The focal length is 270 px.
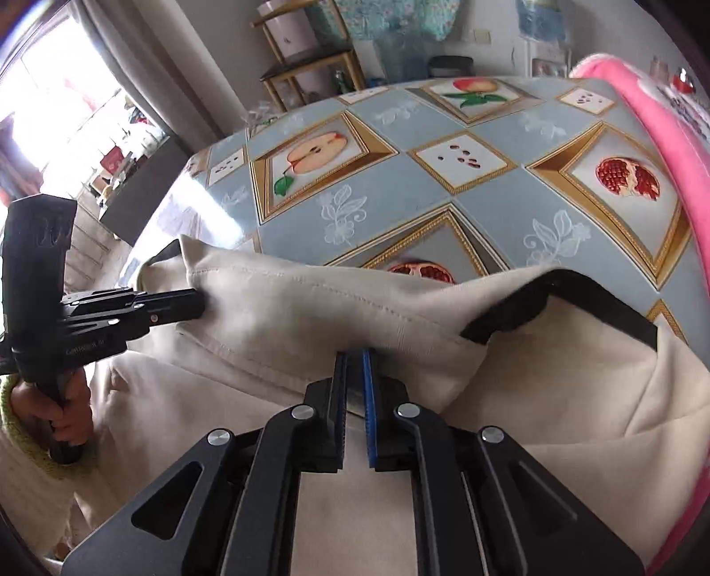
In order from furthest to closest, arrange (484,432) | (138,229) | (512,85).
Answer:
(138,229), (512,85), (484,432)

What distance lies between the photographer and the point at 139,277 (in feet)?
0.732

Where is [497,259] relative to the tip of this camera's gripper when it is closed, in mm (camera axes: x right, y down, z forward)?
(83, -56, 13)

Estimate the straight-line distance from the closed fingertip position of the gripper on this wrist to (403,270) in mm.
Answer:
65

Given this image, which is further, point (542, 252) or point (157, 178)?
point (157, 178)

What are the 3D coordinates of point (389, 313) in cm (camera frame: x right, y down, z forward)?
(1.5, 0.8, 10.9)

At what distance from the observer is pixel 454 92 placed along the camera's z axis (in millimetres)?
240

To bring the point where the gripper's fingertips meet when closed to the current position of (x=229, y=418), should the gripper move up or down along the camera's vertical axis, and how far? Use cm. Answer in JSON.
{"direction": "down", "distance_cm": 3.3}

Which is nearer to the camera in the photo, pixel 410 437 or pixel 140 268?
pixel 410 437

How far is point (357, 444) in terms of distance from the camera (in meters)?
0.105

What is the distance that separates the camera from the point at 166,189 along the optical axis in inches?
43.27

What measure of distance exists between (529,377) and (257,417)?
134 millimetres

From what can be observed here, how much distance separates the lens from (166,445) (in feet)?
0.454

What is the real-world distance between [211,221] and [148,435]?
0.217 metres

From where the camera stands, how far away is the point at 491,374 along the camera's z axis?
0.351 ft

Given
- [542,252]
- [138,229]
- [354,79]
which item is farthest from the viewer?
[138,229]

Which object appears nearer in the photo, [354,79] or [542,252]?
[542,252]

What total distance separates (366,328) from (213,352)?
10.6 centimetres

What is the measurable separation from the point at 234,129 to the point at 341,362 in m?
1.746

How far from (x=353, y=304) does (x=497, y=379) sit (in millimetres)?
73

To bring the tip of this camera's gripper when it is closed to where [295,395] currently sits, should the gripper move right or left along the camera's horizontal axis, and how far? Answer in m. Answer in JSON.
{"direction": "left", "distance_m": 0.029}

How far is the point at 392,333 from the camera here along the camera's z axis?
10.8 centimetres

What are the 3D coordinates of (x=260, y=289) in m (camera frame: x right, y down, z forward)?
(-0.047, -0.002, 0.135)

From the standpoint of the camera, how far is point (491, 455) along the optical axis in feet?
0.187

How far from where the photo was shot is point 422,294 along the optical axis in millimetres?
110

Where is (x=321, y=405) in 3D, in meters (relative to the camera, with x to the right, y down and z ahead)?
(-0.010, 0.037, 0.086)

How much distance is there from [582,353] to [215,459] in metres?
0.146
